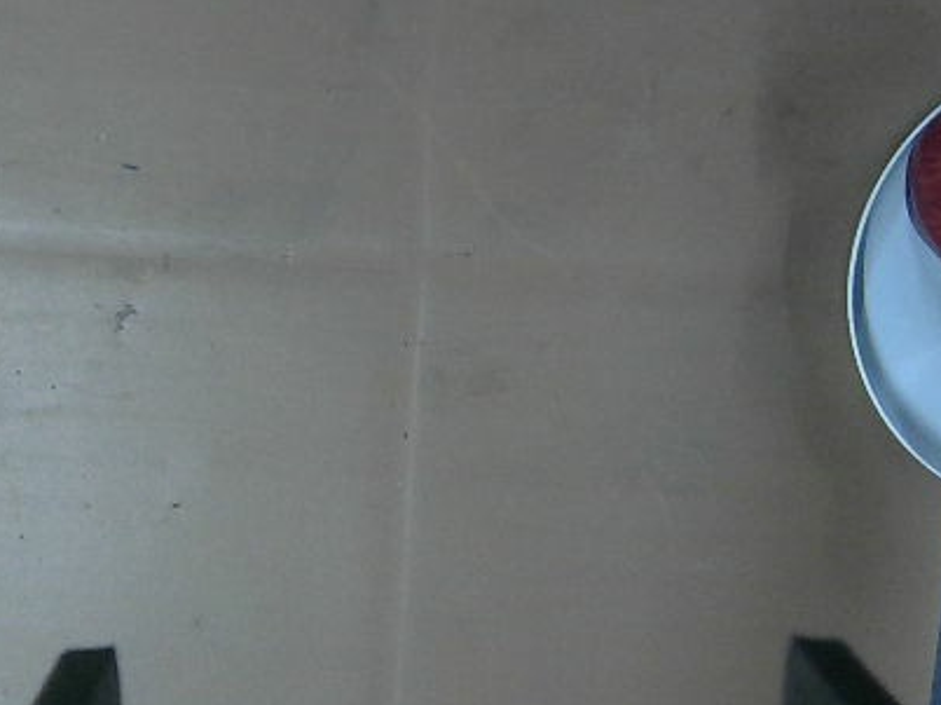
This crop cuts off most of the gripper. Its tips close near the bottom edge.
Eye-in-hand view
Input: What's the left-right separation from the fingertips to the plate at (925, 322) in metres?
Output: Right by 0.208m.
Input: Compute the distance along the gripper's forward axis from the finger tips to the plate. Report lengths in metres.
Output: Roughly 0.276m.
